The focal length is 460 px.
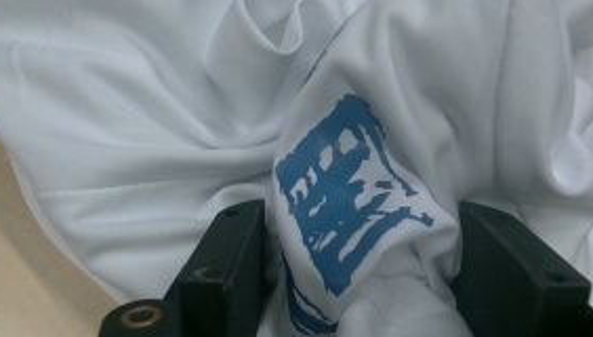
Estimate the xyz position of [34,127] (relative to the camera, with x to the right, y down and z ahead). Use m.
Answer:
(-0.048, -0.007, 0.086)

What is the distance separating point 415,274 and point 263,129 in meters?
0.04

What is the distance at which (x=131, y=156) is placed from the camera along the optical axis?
0.09 m

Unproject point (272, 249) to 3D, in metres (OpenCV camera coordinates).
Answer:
(-0.005, 0.016, 0.091)

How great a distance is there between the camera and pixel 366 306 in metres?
0.07

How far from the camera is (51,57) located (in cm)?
9.0

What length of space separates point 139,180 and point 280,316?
3.7 centimetres

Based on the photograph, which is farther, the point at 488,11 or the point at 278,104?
the point at 278,104

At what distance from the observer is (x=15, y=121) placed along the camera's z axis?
0.09 metres

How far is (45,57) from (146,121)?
0.86 inches

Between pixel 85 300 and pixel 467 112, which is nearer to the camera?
pixel 467 112

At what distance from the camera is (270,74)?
9.3 centimetres

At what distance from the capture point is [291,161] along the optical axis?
3.34 inches

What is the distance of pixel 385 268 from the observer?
0.08m

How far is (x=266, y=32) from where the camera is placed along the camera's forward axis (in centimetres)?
9.7

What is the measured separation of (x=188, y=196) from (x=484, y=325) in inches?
2.30

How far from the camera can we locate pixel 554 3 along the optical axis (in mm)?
73

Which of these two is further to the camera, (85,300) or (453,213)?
(85,300)

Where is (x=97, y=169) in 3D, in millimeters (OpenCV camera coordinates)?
(-36, 0, 85)

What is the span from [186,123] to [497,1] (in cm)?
5.9

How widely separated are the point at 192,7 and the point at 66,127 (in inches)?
1.33
